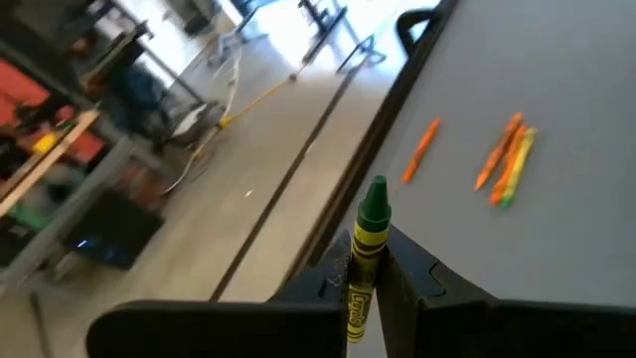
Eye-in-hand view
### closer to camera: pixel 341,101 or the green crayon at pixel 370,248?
The green crayon at pixel 370,248.

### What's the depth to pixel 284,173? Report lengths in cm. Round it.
199cm.

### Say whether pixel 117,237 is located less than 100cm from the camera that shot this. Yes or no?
No.

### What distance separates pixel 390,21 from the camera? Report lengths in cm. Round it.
241cm.

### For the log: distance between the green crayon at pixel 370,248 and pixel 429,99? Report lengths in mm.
374mm.

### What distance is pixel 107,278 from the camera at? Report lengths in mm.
2407mm.

